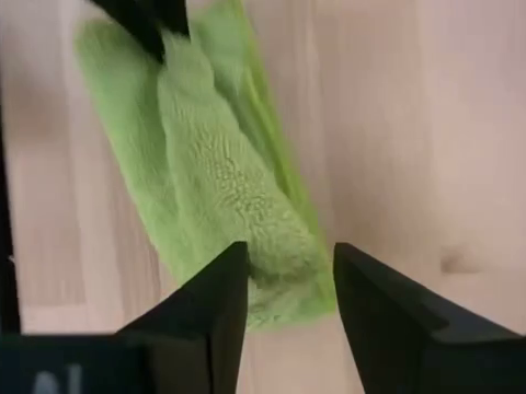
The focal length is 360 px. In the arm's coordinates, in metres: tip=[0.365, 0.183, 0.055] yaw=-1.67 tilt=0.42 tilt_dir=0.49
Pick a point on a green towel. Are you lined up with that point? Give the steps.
Green towel: pixel (185, 109)
Where the gripper would land: (321, 235)
Offset right in the image ~ -0.055 m
Offset up in the image ~ 0.056 m
Image right, in the arm's axes = (cos(yaw), sin(yaw)) = (cos(-1.67), sin(-1.67)) = (-0.099, -0.995)
Image up, in the arm's axes = (-sin(yaw), cos(yaw)) = (0.995, -0.099)
Move = offset right * image right + offset up * image up = -0.055 * (-0.099, -0.995) + 0.056 * (0.995, -0.099) = (0.061, 0.049) m
Goal = tip + move = (0.365, 0.183) + (0.061, 0.049) = (0.426, 0.232) m
Length of the move = sqrt(0.061**2 + 0.049**2) = 0.078 m
Lined up (within 0.02 m)? 0.078 >= 0.02, so no
